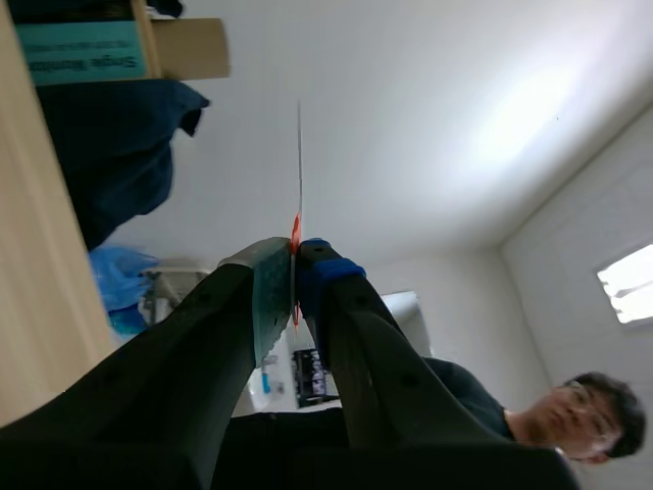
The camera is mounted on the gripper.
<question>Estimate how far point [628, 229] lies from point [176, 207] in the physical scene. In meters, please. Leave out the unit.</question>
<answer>1.869</answer>
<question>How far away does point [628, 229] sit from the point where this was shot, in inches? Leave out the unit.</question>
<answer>63.5</answer>
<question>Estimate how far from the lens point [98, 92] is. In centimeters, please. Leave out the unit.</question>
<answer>47.2</answer>
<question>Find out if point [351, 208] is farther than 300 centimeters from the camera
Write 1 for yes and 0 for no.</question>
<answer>0</answer>
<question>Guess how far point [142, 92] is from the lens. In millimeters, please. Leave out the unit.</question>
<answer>495</answer>
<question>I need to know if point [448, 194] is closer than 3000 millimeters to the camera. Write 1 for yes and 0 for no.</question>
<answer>1</answer>
